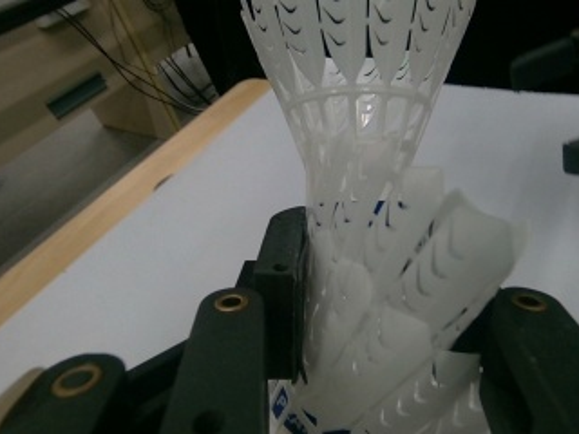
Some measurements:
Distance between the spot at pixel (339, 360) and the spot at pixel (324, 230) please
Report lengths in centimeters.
2.7 centimeters
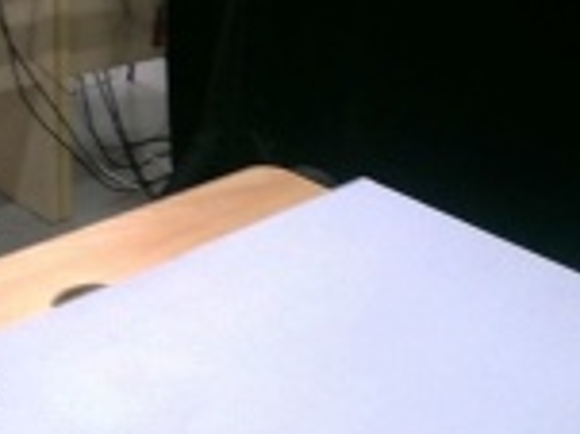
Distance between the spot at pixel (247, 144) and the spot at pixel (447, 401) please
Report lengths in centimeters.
121.4 centimeters
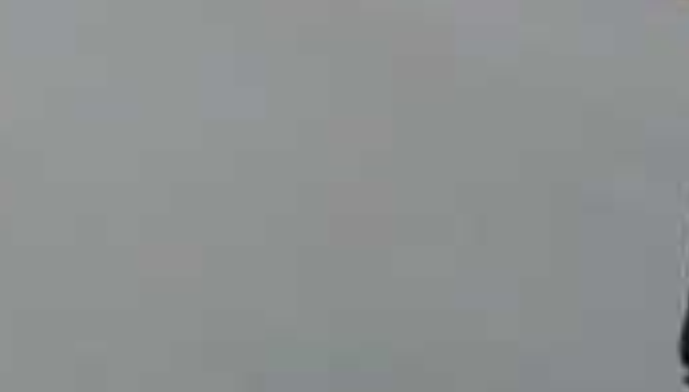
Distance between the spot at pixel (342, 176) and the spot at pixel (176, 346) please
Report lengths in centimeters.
8.5 centimeters
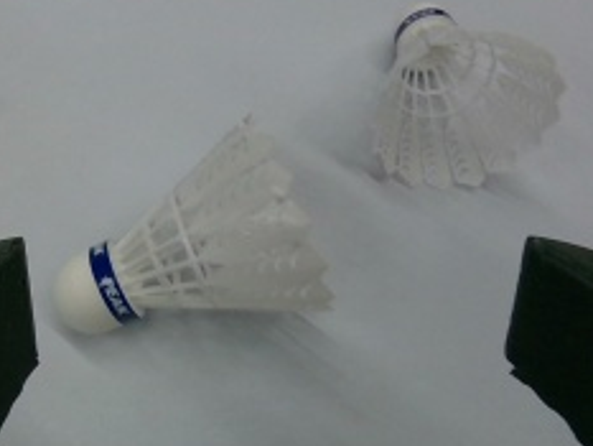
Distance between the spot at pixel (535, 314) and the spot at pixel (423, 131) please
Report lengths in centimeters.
15.0 centimeters
